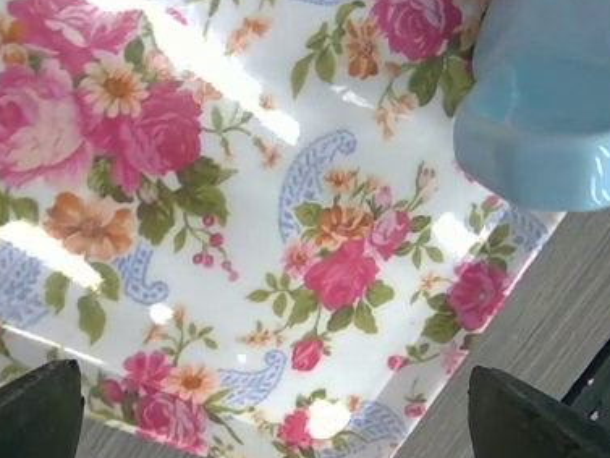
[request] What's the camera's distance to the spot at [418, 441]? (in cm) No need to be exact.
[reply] 28 cm
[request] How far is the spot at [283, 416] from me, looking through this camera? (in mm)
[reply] 249 mm
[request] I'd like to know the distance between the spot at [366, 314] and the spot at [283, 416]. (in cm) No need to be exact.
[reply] 5 cm
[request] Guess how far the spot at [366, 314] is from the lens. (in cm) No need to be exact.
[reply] 25 cm
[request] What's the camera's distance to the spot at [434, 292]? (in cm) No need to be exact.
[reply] 26 cm
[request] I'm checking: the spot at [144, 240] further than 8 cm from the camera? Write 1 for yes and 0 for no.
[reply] 1
